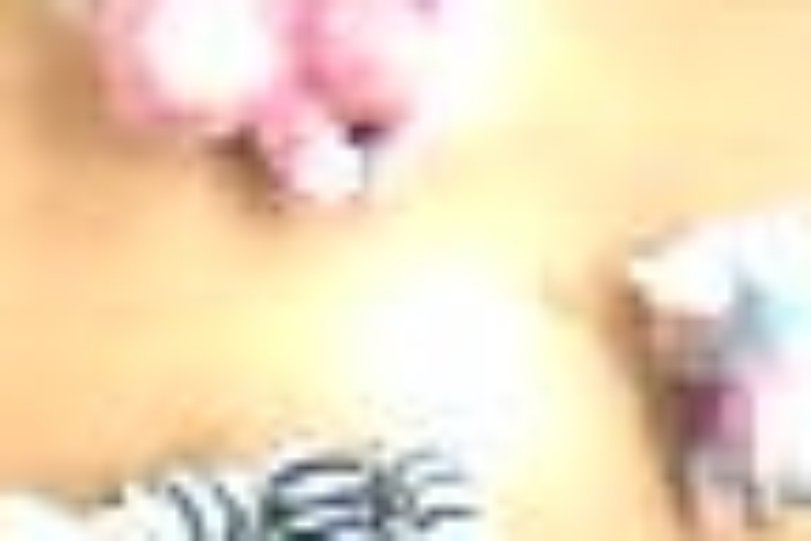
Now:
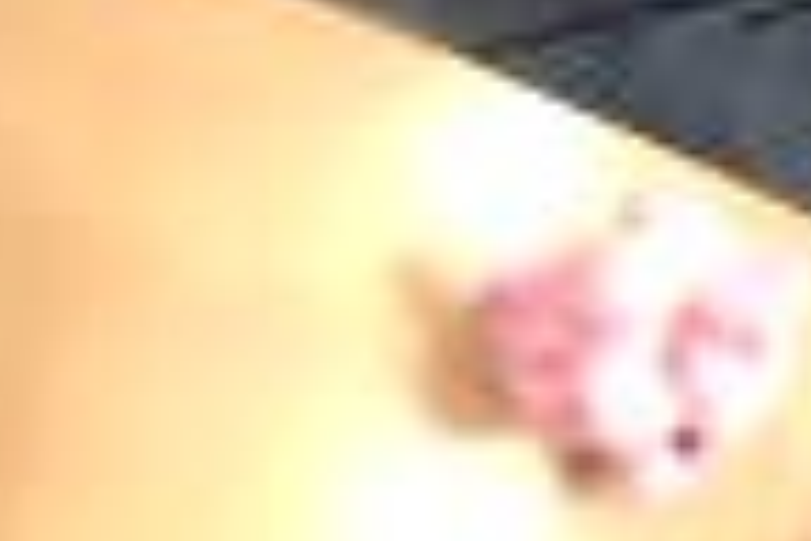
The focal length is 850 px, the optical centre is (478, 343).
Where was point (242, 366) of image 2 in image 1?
out of view
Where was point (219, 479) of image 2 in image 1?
out of view
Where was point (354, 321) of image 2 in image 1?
out of view
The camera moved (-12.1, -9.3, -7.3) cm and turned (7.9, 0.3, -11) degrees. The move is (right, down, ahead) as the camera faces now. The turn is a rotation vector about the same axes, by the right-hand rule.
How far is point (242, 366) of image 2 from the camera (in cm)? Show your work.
Match in image 1: out of view, so can't triangulate
Depth by eye ≈ 32.7 cm
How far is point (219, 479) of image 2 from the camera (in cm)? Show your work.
Match in image 1: out of view, so can't triangulate
Depth by eye ≈ 31.9 cm
